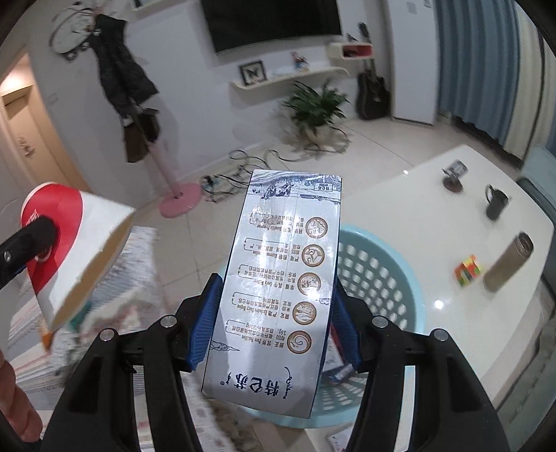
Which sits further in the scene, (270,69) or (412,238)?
(270,69)

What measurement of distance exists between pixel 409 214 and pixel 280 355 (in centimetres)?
65.3

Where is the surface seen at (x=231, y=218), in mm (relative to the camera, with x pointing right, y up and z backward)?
(-276, 43, -1301)

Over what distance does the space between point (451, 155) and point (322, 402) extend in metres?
1.05

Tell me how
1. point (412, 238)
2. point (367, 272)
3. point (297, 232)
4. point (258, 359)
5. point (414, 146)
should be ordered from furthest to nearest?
point (414, 146), point (412, 238), point (367, 272), point (297, 232), point (258, 359)

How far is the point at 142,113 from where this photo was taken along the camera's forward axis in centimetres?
101.2

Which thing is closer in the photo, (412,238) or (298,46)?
(412,238)

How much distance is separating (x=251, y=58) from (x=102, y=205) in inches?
66.17

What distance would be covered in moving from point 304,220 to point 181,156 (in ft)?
5.63

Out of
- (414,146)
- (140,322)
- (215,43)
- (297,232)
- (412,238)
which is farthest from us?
(414,146)

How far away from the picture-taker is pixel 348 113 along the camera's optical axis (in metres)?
1.89

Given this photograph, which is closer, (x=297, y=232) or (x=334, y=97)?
(x=297, y=232)

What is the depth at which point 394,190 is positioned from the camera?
0.67m

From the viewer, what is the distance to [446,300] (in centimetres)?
40.1

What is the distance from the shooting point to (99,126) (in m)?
1.07

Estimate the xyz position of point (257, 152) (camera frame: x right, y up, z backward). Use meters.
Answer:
(-0.166, 0.612, -1.769)

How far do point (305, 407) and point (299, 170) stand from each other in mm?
1515

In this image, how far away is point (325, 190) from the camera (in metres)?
0.12

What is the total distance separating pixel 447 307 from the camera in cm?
38.7

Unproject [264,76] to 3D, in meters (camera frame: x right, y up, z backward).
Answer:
(-0.096, 1.124, -1.376)

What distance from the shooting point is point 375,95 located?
1.73 metres

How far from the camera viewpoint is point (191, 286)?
103.5 centimetres

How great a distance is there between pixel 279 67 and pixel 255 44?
271mm
